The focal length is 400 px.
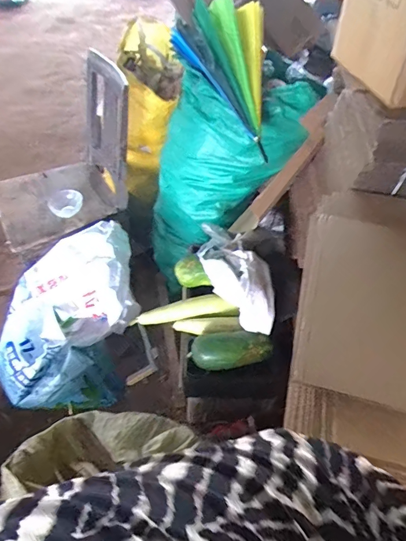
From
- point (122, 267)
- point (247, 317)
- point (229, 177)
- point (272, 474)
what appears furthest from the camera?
point (229, 177)

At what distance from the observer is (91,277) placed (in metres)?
1.218

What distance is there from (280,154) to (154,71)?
591 millimetres

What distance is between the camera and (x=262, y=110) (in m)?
1.170

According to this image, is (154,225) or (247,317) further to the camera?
(154,225)

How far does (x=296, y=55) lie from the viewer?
1.742 metres

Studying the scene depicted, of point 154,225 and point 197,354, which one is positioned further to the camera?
point 154,225

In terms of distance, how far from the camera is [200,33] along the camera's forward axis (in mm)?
1193

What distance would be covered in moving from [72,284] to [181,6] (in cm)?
123.7

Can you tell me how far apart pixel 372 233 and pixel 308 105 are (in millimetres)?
659

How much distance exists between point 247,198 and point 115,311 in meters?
0.617

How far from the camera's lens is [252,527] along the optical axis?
7.96 inches

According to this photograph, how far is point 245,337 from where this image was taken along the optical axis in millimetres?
1096

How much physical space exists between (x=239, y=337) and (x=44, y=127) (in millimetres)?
1532

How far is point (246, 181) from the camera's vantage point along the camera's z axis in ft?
4.482

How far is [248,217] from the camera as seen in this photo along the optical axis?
4.324 ft

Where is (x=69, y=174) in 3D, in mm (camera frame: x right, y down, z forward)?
(-479, -344, 1426)

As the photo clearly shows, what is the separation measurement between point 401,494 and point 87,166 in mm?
1425

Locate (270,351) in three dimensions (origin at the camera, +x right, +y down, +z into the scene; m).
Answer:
(0.188, 0.227, 1.112)

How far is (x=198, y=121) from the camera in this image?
124.8cm

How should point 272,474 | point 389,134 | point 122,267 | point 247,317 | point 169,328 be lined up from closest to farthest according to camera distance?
point 272,474
point 389,134
point 247,317
point 122,267
point 169,328

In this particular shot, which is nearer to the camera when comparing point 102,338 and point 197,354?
point 197,354

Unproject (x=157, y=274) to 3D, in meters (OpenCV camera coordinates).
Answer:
(-0.184, 0.015, 1.594)
